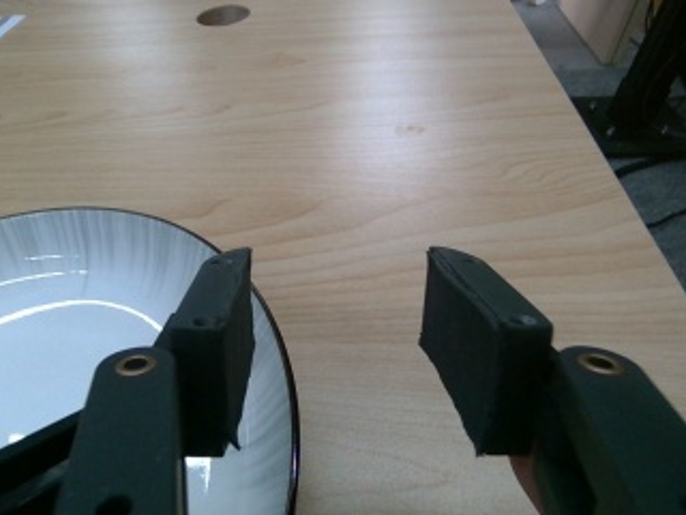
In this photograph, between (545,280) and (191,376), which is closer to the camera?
(191,376)

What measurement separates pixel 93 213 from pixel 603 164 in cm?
24.7

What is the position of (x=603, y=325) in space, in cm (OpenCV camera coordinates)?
(10.0, 2.6, 18.8)

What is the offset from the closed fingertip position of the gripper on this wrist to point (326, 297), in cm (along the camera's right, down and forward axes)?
(-0.6, 1.0, 8.6)

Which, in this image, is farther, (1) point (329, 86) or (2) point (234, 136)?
(1) point (329, 86)

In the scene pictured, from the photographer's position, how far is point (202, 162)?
0.871 ft

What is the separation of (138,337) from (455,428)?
117mm

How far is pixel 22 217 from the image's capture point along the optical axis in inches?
6.37

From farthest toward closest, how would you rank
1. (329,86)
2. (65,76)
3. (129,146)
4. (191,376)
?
(65,76) → (329,86) → (129,146) → (191,376)

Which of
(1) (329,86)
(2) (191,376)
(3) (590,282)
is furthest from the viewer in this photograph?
(1) (329,86)

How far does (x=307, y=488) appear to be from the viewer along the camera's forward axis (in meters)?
0.148

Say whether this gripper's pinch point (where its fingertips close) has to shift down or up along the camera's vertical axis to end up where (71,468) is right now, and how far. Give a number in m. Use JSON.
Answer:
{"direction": "down", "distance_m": 0.017}

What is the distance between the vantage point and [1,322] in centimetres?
16.5

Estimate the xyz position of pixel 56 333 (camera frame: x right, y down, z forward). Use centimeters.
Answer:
(-10.8, 2.9, 16.7)

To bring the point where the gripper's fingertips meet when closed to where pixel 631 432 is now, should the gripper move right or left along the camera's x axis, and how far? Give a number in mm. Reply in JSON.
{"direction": "right", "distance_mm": 35}

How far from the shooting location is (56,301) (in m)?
0.169

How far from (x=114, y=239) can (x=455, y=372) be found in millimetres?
133

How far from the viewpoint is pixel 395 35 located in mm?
371

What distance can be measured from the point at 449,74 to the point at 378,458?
26.4 cm

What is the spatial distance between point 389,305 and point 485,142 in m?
0.128

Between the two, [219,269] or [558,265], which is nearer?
[219,269]

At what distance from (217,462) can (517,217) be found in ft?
0.561

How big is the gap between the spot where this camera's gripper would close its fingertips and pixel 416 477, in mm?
78

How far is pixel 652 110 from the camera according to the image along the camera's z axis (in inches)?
54.42

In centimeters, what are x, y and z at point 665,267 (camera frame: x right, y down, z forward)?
(13.5, 0.4, 20.8)

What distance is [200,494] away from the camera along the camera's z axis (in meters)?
0.138

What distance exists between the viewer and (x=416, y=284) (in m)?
0.203
